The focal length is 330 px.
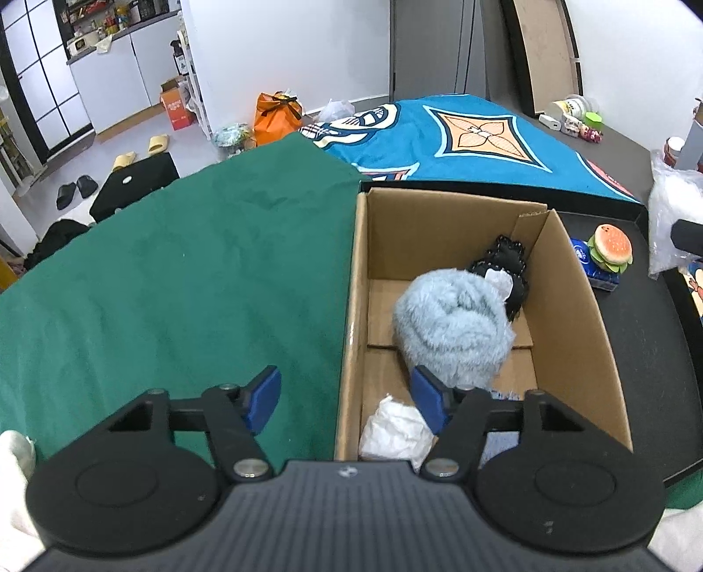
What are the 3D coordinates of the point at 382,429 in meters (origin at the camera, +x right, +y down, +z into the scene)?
(0.021, 0.081, 0.183)

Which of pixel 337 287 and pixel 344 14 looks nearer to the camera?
pixel 337 287

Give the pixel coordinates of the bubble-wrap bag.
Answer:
(670, 219)

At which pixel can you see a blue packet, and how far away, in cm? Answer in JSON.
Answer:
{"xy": [590, 263], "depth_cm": 26.6}

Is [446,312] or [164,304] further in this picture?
[164,304]

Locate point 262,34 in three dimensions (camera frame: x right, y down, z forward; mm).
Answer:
(-348, -1076, 1015)

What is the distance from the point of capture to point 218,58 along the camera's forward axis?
103.0cm

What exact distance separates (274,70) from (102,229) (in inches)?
46.56

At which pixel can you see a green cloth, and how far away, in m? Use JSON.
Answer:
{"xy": [175, 273], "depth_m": 0.329}

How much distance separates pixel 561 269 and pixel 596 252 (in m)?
0.12

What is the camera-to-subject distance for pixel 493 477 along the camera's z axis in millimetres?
53

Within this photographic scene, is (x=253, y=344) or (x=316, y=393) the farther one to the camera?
(x=253, y=344)

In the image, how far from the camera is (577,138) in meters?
0.55

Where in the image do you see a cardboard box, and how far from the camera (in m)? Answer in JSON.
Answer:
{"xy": [571, 281], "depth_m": 0.184}

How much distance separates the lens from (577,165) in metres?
0.41

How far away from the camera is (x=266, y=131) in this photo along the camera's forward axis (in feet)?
3.74

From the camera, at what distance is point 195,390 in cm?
24.9

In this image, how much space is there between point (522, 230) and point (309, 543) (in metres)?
0.26

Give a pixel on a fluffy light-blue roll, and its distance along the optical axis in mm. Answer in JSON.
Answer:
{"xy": [452, 330], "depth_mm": 181}

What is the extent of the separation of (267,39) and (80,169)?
1562mm

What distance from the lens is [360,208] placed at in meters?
0.21

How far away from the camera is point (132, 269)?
1.105ft

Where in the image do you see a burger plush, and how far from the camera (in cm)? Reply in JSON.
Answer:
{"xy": [610, 248], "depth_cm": 24.1}
